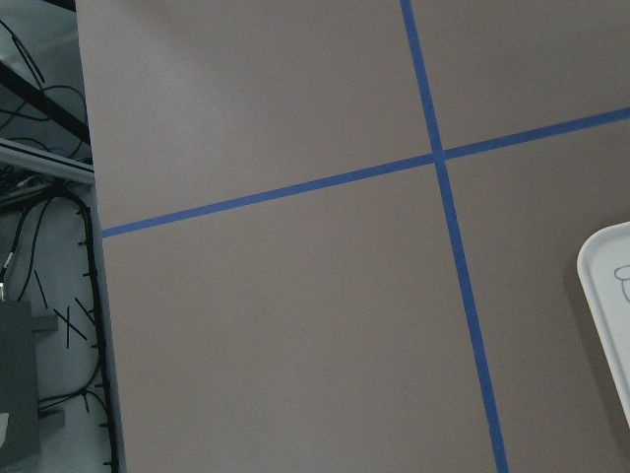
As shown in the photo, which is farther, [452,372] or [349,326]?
[349,326]

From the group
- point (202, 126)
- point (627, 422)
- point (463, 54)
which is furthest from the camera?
point (202, 126)

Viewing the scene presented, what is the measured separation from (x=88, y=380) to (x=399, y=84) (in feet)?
4.353

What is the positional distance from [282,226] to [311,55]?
0.602 feet

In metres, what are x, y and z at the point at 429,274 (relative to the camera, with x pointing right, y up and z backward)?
(0.108, -0.033, -0.434)

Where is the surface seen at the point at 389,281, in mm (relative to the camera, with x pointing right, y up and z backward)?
(72, -41, -445)

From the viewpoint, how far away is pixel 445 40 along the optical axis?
447 mm

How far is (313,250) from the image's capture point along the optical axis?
1.537ft

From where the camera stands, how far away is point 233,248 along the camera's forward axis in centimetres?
49.4

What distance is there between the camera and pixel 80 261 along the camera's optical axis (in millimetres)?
1413

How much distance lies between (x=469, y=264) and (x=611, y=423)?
174mm

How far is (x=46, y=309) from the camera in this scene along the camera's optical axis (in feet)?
4.709

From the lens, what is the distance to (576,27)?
414 millimetres

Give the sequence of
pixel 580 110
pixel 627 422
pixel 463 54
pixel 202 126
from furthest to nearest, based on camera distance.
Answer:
pixel 202 126 > pixel 463 54 > pixel 580 110 > pixel 627 422

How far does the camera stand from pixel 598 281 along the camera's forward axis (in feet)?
1.287

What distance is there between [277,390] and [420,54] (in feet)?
1.203

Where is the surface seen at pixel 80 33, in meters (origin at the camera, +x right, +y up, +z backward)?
(-0.296, 0.259, -0.573)

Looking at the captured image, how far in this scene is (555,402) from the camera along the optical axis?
1.299 feet

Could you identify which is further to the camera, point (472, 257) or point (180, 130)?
point (180, 130)

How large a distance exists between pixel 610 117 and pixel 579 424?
0.877 feet

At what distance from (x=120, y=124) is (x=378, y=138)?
311 millimetres

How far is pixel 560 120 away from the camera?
41.2 centimetres
